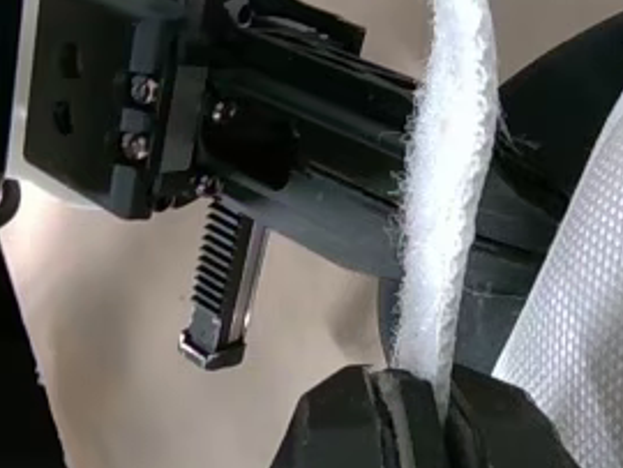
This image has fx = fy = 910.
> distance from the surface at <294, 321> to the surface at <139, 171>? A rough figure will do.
0.09 meters
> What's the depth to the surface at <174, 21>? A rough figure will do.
0.15 meters
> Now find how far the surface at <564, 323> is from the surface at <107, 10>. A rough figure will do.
0.09 meters
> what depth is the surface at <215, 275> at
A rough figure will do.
0.19 meters
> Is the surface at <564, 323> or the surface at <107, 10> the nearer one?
The surface at <564, 323>
